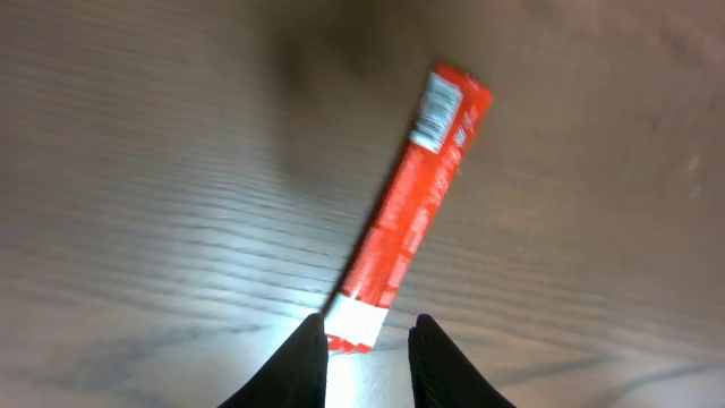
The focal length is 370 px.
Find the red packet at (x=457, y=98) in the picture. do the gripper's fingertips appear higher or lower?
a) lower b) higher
a
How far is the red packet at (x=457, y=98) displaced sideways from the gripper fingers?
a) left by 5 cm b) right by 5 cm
b
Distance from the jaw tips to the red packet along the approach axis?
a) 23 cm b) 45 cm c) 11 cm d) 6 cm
c
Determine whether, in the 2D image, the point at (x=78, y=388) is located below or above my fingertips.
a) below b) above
a
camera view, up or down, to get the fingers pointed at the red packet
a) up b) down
a
